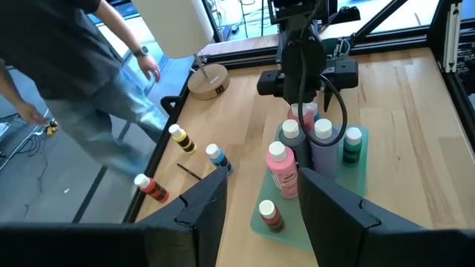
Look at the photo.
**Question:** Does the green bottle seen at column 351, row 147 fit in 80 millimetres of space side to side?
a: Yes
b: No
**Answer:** a

